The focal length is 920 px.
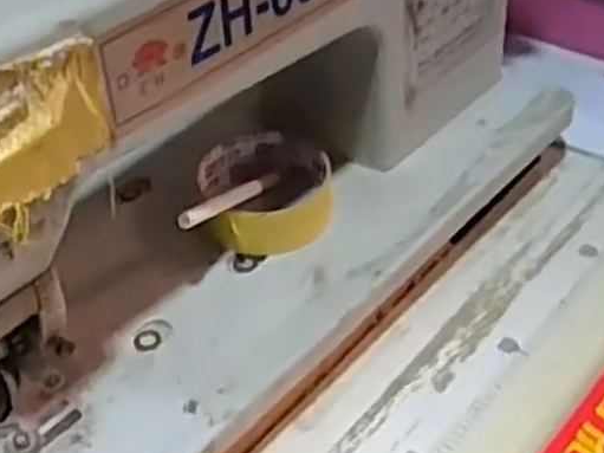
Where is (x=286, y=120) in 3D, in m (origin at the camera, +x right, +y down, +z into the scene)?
(-0.010, -0.067, 0.578)

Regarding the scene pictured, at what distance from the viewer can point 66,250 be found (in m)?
0.55

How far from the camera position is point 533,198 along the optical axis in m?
0.65

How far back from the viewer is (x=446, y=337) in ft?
1.81

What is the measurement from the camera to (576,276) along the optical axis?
58.7 cm

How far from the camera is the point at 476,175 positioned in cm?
57.6

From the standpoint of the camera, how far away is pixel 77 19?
1.144ft

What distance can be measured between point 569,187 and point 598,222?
0.05 meters

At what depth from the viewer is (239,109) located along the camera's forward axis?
64.9 cm

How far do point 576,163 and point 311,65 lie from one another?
234mm

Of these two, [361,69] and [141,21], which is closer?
[141,21]

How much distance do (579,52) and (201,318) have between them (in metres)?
0.45

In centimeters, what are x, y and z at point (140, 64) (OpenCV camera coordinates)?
(-6.9, -6.9, 38.8)

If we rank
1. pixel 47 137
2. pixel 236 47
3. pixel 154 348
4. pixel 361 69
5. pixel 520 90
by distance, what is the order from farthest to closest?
1. pixel 520 90
2. pixel 361 69
3. pixel 154 348
4. pixel 236 47
5. pixel 47 137

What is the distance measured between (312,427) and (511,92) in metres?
0.28

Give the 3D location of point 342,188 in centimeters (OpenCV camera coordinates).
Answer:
(2.5, -2.4, 57.3)

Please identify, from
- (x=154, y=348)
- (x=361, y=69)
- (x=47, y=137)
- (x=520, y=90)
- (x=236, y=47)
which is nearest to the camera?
(x=47, y=137)

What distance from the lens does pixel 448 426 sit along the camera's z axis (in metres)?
0.50

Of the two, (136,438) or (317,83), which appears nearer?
(136,438)

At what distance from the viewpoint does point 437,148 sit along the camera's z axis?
1.960 ft

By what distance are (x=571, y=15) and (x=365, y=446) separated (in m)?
0.45

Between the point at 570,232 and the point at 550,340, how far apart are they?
10.5cm
